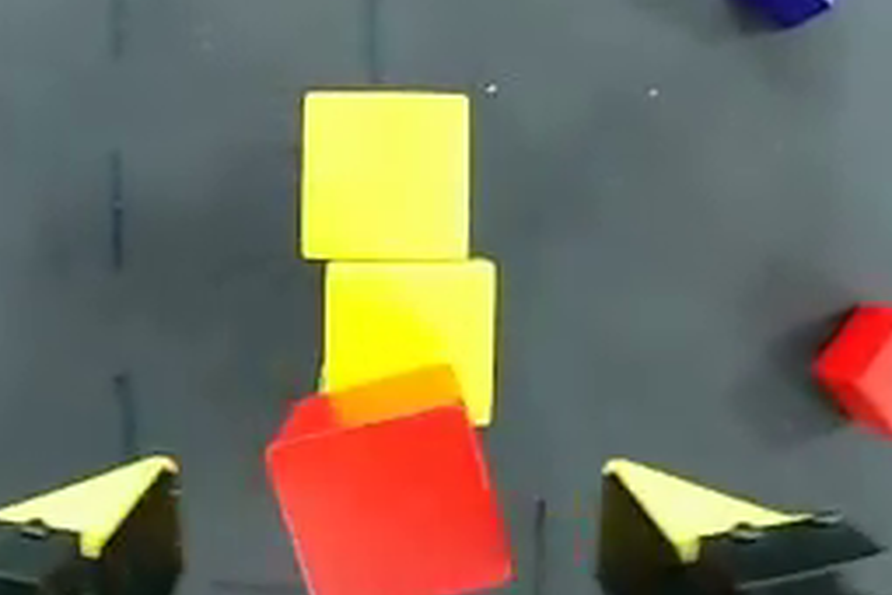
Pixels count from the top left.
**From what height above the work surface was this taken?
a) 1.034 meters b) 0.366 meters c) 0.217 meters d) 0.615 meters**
c

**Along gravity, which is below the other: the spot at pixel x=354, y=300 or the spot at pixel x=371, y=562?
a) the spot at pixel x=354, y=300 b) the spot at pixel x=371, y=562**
a

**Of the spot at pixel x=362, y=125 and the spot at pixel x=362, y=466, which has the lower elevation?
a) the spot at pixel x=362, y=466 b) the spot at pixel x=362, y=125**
b

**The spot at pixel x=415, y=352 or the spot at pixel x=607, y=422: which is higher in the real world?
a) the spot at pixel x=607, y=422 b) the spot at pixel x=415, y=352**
b

